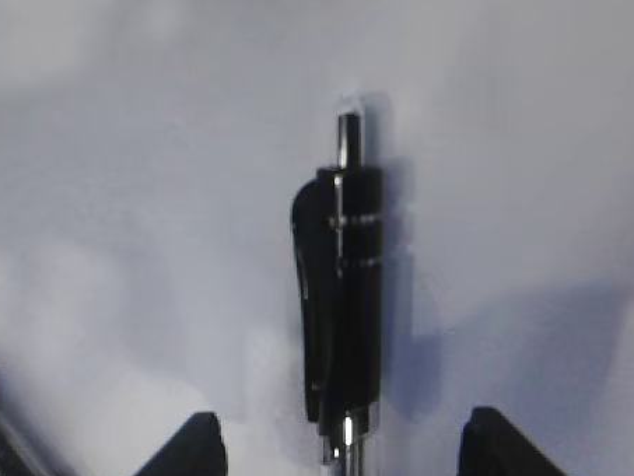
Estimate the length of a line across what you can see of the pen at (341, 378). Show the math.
True size: about 1.4 cm
Edge pixels: (303, 378), (379, 379)
Size in pixels = sqrt((379 - 303)^2 + (379 - 378)^2) = 76 px
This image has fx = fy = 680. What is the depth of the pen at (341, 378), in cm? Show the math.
Distance = focal length * true size / size in pixels = 680 * 1.4 / 76 = 12.5 cm
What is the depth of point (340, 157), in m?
0.118
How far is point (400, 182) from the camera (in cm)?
12.3
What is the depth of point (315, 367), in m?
0.124
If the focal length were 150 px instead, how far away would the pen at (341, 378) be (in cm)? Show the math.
Distance = focal length * true size / size in pixels = 150 * 1.4 / 76 = 2.8 cm
